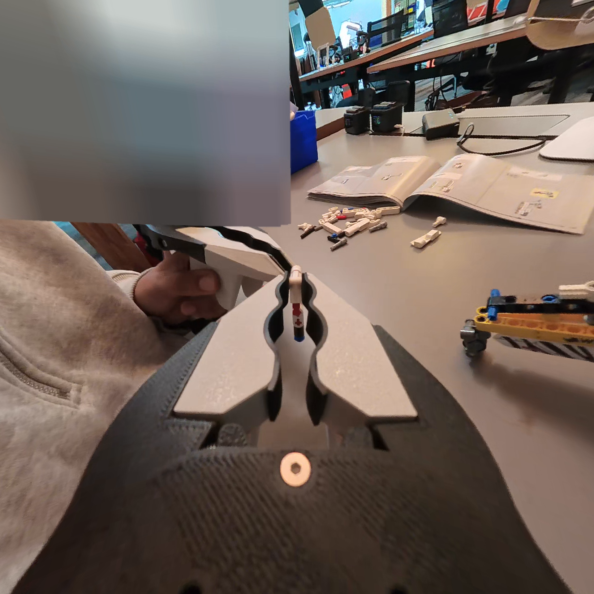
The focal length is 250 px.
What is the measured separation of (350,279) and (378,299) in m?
0.043

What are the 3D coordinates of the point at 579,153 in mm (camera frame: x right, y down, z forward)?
(373, -189, 329)

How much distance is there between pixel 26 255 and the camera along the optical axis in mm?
177

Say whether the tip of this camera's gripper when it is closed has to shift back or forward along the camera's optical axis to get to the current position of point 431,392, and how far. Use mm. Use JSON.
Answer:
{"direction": "back", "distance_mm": 83}

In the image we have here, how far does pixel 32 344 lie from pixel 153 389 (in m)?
0.151

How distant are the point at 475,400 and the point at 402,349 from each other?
0.406ft

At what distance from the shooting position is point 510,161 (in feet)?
1.208

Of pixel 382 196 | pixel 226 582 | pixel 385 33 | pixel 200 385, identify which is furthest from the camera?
pixel 385 33

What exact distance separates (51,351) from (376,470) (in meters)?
0.210

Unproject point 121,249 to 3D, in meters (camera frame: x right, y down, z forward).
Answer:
(-1.167, -0.316, 1.659)

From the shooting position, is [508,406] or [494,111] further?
[494,111]

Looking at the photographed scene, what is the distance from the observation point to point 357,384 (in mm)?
71

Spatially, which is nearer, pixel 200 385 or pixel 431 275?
pixel 200 385

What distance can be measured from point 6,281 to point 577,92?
387.1 centimetres

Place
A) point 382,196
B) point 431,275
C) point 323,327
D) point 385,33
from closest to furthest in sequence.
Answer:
point 323,327 < point 431,275 < point 382,196 < point 385,33

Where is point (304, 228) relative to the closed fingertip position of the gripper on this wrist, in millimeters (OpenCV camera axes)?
(12, -90, 228)

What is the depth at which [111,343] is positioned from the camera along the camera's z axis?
206 millimetres

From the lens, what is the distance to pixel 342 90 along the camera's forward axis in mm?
3105

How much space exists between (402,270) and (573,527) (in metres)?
0.204

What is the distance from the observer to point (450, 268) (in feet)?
0.820

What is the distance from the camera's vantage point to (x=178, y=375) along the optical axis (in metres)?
0.073

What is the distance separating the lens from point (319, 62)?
2332mm

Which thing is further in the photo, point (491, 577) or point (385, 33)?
point (385, 33)

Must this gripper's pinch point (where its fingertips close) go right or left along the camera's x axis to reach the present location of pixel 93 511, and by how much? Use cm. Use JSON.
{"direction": "left", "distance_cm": 3.9}

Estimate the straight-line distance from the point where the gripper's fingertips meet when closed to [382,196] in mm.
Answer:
272

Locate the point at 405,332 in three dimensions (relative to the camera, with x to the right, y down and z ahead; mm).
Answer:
(92, 30, 212)

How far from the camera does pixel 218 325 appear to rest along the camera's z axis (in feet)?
0.304
